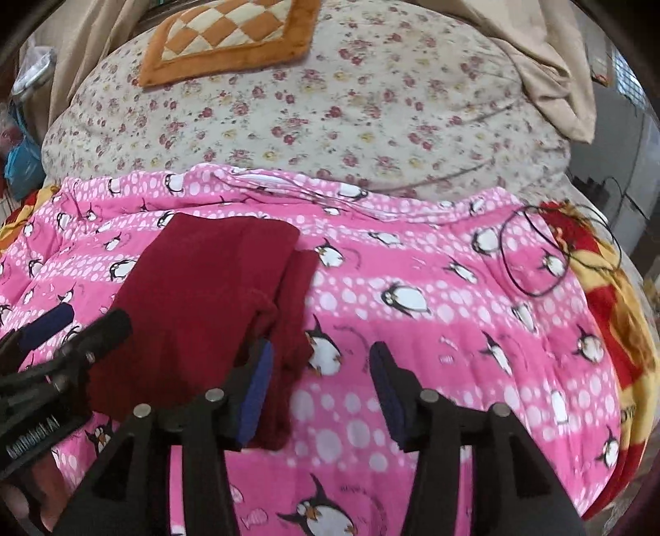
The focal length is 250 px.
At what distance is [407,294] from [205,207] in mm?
356

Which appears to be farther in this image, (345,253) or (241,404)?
(345,253)

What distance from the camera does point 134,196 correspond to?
396 millimetres

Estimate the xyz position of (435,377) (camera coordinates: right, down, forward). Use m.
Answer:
(0.098, 0.081, 0.185)

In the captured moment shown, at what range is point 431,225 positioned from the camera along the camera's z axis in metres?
0.394

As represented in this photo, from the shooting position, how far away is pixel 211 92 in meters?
0.368

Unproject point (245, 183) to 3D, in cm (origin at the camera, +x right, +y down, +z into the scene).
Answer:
(-12.1, -16.1, 38.1)

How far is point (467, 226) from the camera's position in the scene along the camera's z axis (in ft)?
1.207

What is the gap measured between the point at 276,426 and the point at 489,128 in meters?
0.616

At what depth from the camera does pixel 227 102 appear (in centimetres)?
38.1

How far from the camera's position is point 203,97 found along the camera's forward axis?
14.59 inches

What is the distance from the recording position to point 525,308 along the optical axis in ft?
0.822

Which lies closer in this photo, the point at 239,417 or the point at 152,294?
the point at 239,417

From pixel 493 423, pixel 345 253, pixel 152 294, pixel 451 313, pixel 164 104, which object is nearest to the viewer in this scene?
pixel 493 423

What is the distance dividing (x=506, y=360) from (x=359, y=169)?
1.177ft

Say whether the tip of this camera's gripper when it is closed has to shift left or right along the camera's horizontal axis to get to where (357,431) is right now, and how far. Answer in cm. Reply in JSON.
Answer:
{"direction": "right", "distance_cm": 2.6}

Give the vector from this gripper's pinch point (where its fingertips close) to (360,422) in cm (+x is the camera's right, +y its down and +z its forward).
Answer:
(2.9, 6.6, 3.2)

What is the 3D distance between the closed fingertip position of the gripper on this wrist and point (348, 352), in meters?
0.083

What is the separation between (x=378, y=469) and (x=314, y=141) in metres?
0.460

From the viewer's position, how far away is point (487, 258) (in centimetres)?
32.5

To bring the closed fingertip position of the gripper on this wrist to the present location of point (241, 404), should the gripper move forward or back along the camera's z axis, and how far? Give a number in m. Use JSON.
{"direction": "back", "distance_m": 0.056}

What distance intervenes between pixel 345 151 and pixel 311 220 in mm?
146

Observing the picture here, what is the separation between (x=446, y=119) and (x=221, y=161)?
0.444 metres

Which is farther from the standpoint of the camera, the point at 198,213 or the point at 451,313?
the point at 198,213

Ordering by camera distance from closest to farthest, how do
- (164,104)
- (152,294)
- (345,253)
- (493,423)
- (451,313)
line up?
(493,423) → (152,294) → (451,313) → (345,253) → (164,104)

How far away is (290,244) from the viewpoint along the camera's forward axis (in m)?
0.253

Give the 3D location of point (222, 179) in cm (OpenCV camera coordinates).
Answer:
(-16.4, -17.3, 38.3)
